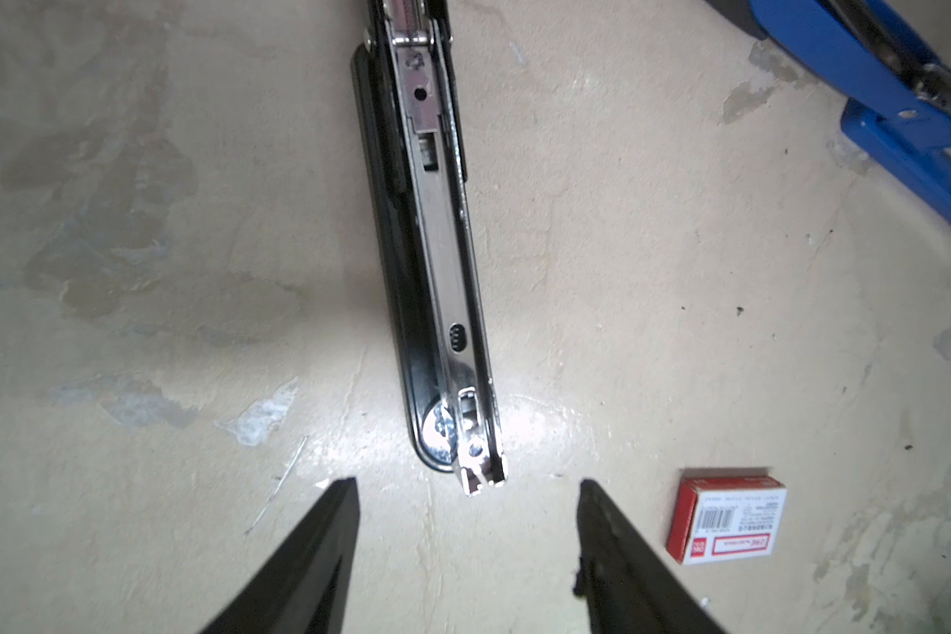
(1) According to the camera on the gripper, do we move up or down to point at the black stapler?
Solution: up
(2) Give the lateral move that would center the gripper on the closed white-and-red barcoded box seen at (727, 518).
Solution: right: 5.7 in
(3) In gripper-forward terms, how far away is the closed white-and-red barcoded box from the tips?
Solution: 2.6 in
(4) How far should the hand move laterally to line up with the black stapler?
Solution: left: 0.3 in
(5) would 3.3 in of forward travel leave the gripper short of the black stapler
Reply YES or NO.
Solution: NO
